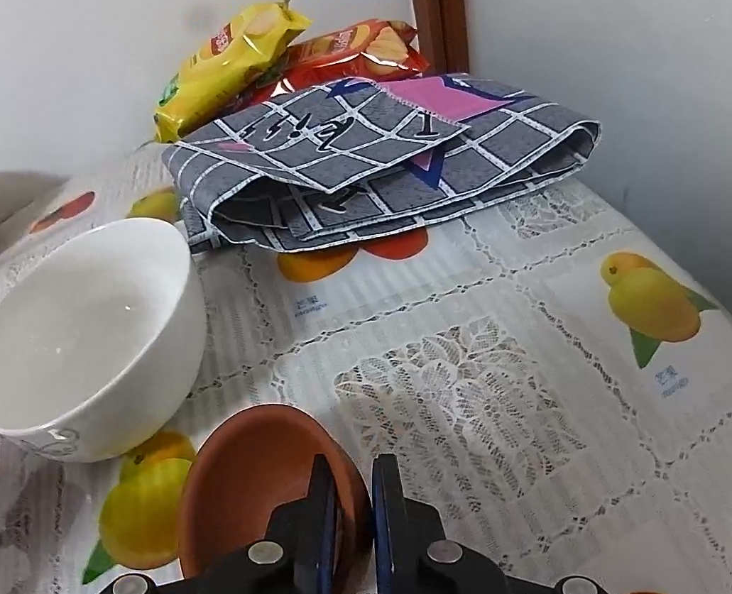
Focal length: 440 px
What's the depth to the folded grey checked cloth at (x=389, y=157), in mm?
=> approximately 250 millimeters
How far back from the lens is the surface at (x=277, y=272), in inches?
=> approximately 9.2 inches
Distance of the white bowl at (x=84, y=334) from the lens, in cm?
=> approximately 19.7 centimeters
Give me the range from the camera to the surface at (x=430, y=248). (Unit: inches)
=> approximately 9.1 inches
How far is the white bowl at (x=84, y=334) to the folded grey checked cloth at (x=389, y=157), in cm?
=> approximately 19.8 centimeters
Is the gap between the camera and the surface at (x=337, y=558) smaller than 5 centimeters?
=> no
